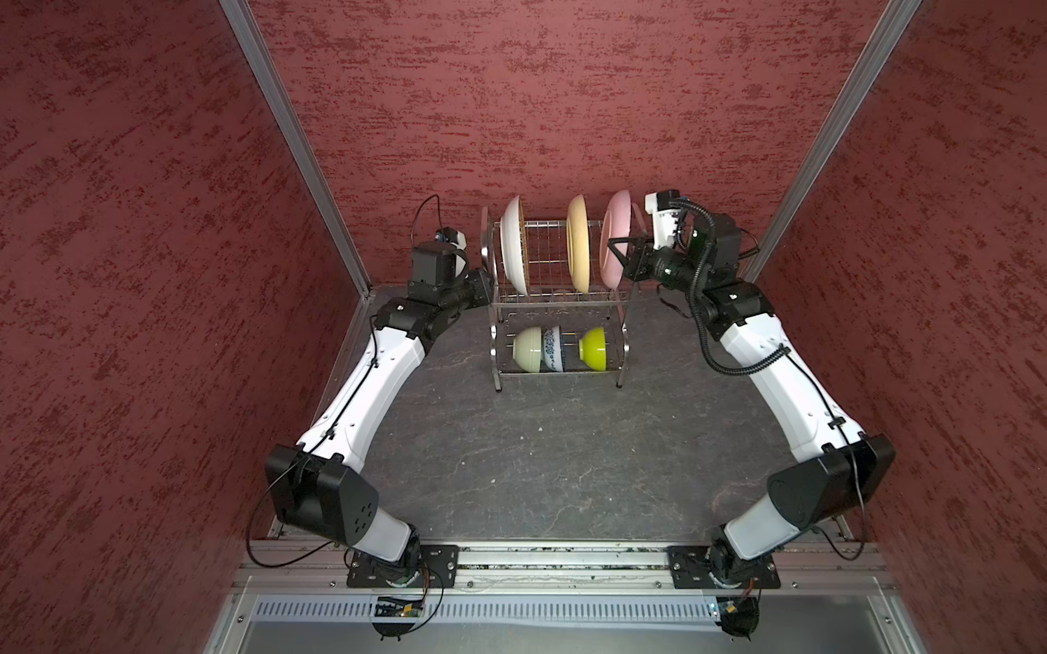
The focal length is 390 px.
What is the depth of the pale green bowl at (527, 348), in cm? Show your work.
Physical size ~ 10.1 cm
Edges: (527, 327), (527, 370)
Size in pixels = 370 - 327 = 43 px
Distance from the camera = focal length * physical size / size in pixels = 390 * 10.1 / 43 = 91.6 cm
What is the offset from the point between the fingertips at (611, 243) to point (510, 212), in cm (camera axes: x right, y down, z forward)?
-18.7, -6.0, 1.2
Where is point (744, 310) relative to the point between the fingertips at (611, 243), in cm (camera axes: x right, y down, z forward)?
14.0, 13.1, -20.1
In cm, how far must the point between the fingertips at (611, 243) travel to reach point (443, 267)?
31.6
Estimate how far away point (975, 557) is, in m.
0.605
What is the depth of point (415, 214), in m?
1.058
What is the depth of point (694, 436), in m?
0.930
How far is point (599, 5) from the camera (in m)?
0.708
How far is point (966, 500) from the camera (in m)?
0.619
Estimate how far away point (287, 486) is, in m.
0.418
